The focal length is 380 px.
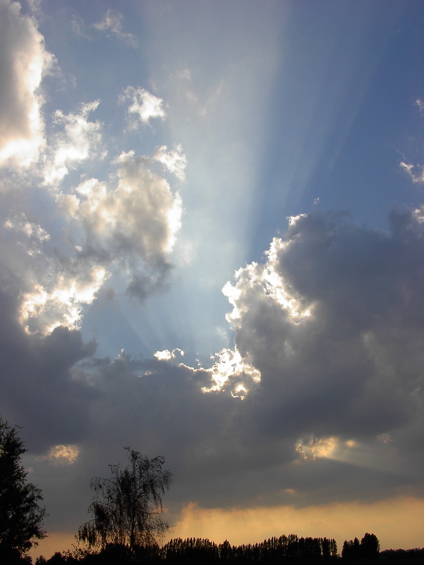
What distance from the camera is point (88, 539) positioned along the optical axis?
43.8 metres

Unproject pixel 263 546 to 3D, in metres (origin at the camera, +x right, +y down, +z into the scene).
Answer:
(6.96, 35.45, 50.94)

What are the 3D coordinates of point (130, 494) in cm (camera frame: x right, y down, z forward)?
(-971, 2523, 4525)

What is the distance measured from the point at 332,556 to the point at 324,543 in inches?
65.8

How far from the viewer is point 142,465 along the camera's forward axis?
4694 cm

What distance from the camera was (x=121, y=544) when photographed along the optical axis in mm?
42906

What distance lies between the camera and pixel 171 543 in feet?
157

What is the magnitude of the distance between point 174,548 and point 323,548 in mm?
19906

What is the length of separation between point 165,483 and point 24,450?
17616 mm

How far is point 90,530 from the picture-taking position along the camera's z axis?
145 feet

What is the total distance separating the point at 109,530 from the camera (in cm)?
4372

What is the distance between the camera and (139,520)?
143ft

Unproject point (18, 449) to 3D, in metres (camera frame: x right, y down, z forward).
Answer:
(-23.26, 20.07, 45.72)

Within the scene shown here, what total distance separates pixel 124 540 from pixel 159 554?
4.53m

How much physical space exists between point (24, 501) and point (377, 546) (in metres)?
46.1

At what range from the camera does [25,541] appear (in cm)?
4288

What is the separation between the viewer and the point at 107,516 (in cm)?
4438
